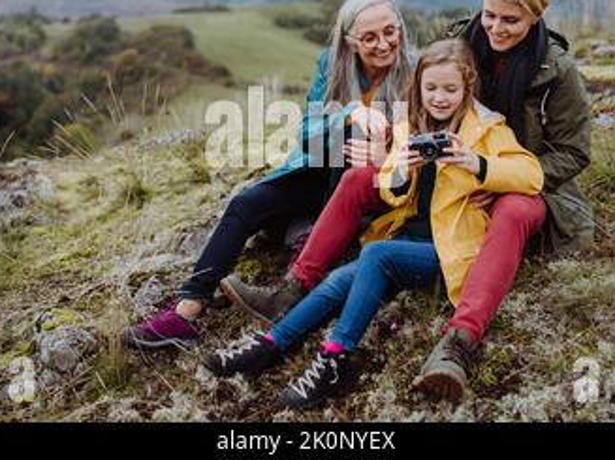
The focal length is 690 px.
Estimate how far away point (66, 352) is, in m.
3.594
